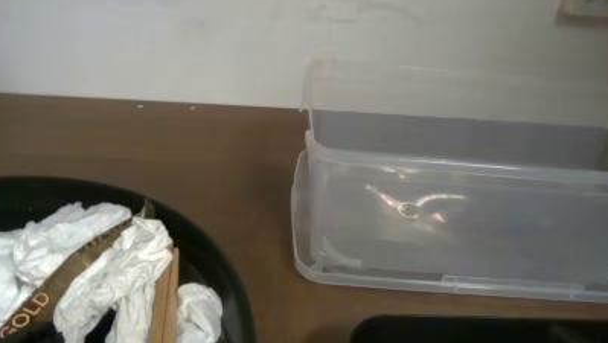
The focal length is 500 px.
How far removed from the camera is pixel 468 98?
467mm

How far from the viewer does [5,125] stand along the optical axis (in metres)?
0.53

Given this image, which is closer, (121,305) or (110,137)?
(121,305)

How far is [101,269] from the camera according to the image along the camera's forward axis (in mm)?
300

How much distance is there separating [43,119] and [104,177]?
0.16 meters

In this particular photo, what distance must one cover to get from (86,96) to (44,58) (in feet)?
0.21

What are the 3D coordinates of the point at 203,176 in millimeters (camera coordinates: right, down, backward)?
(-97, 4, -476)

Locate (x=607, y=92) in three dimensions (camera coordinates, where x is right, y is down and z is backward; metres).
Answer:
(0.285, -0.075, -0.466)

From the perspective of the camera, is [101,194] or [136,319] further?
[101,194]

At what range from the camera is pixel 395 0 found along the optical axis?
1.910 ft

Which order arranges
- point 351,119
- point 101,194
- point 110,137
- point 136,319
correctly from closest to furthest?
point 136,319
point 101,194
point 351,119
point 110,137

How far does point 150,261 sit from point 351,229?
13.4 cm

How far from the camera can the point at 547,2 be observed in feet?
1.96

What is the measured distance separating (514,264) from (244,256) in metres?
0.20

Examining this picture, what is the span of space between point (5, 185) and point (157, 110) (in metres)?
0.23

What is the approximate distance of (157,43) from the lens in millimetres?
587

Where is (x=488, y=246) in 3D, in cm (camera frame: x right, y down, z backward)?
(12.9, 5.2, -34.9)

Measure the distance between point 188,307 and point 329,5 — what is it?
0.41 meters

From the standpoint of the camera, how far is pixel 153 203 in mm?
380

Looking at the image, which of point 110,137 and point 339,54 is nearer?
point 110,137

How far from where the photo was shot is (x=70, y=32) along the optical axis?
0.57 meters

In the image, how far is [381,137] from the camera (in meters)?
0.49

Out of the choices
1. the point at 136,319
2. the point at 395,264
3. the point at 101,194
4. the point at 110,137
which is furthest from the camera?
the point at 110,137
